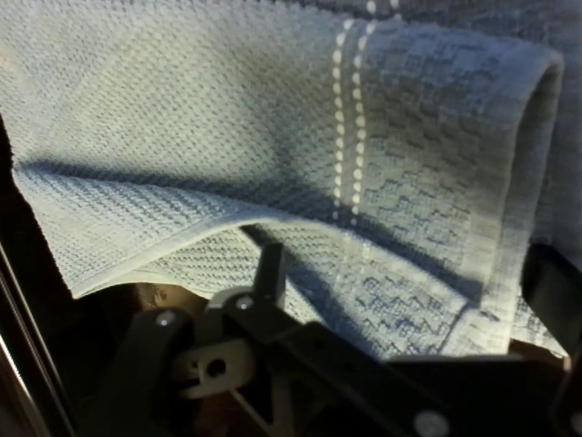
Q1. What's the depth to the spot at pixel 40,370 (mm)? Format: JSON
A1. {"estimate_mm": 541}

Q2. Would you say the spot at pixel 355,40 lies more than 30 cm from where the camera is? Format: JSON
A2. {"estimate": false}

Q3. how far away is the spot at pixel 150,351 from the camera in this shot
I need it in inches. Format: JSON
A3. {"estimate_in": 4.0}

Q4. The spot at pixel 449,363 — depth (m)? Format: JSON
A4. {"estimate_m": 0.095}

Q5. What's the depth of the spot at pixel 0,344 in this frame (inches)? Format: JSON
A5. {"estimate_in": 20.3}

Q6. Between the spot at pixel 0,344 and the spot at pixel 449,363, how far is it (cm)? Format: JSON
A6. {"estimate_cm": 55.8}

